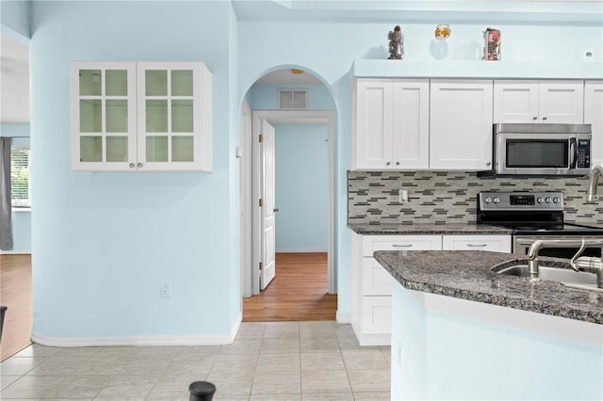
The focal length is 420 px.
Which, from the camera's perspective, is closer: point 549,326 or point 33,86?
point 549,326

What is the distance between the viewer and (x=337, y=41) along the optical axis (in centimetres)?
369

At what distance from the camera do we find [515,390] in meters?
1.35

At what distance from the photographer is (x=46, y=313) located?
325cm

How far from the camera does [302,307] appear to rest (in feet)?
14.0

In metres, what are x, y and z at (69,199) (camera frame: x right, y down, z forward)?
(-1.76, -0.01, 3.21)

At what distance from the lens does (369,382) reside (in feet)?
8.59

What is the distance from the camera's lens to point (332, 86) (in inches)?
146

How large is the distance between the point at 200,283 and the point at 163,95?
55.9 inches

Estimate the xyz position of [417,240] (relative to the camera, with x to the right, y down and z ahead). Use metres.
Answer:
(0.87, 0.30, 3.15)

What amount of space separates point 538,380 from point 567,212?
3.01 meters

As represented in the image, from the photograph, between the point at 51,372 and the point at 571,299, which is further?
the point at 51,372

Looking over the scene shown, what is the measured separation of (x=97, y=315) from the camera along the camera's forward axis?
3.23 m

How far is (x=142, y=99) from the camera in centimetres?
295

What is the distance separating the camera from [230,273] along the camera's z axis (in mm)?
3293

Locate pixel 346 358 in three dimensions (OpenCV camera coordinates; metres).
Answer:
(0.31, 1.11, 2.98)

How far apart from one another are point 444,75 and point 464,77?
0.57 feet

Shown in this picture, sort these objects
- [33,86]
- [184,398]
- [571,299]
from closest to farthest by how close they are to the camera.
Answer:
[571,299] → [184,398] → [33,86]

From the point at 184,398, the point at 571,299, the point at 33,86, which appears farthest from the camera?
the point at 33,86

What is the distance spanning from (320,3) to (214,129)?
1337 millimetres

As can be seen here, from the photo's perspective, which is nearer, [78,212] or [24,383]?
[24,383]

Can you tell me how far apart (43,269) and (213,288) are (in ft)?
4.29

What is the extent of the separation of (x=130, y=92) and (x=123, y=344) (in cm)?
188
